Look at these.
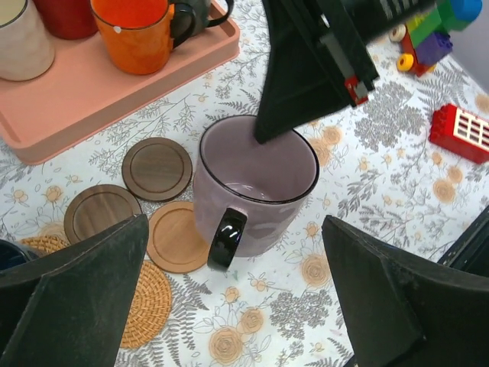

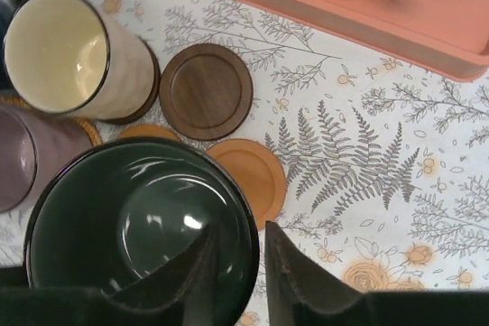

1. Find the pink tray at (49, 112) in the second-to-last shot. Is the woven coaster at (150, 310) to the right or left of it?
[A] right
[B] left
A
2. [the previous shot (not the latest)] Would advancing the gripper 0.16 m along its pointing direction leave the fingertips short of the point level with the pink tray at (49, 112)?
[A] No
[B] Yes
B
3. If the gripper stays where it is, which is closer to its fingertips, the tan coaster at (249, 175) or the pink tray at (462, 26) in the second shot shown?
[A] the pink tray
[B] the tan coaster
B
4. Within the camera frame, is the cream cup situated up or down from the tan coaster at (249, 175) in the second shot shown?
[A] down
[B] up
B
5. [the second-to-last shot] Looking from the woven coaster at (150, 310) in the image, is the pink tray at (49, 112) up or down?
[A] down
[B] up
B
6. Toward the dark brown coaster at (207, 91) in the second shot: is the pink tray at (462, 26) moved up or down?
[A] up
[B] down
B
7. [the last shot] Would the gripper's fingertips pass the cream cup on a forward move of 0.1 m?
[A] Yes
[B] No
B
